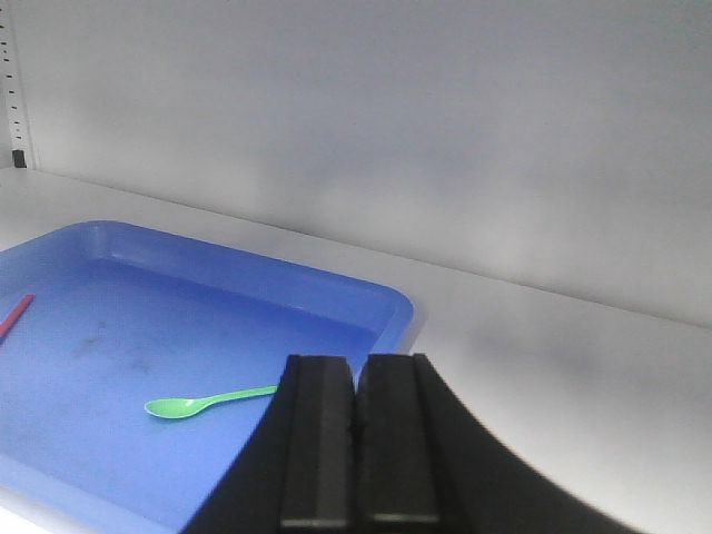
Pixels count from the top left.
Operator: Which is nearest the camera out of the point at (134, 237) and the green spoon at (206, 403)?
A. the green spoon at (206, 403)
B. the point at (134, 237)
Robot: A
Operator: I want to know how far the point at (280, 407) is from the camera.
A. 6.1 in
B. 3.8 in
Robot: B
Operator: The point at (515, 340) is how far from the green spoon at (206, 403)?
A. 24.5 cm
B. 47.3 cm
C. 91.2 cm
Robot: A
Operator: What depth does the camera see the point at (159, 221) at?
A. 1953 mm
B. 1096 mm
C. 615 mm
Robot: C
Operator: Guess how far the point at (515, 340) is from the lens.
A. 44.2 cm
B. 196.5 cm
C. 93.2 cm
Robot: A
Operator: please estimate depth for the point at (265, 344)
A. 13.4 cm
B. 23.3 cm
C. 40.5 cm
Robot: C
